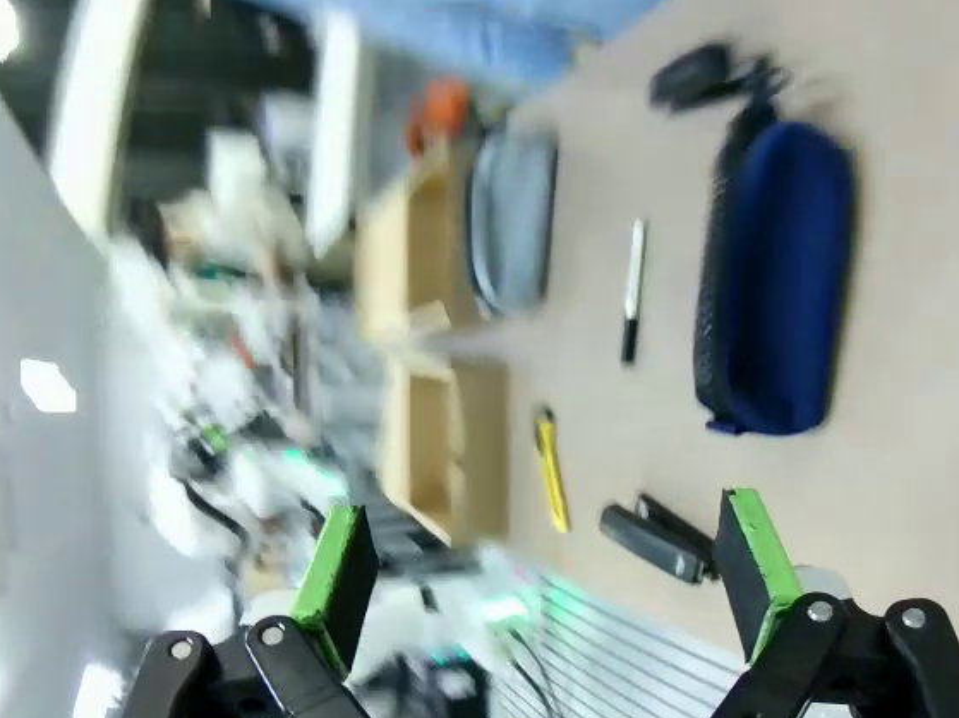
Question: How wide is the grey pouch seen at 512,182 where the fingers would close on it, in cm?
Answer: Approximately 10.0cm.

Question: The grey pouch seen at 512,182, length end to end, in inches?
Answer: Approximately 8.7in.

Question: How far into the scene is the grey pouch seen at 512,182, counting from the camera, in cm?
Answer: Approximately 72.3cm.

